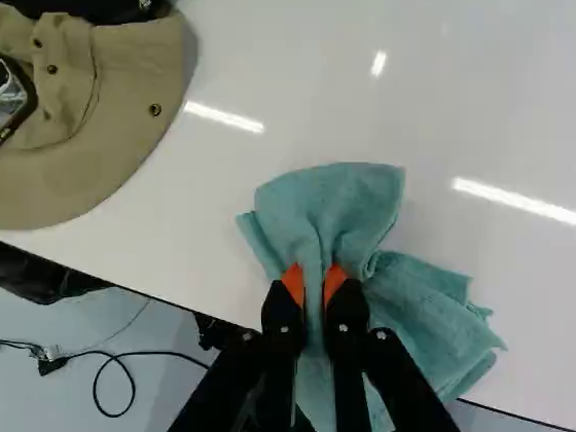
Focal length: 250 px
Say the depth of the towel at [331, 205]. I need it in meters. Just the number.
0.153

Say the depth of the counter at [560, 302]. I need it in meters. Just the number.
0.169

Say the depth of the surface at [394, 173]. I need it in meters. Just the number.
0.152

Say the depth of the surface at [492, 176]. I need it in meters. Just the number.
0.197

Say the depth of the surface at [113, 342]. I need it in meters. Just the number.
1.052

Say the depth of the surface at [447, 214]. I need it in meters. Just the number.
0.197

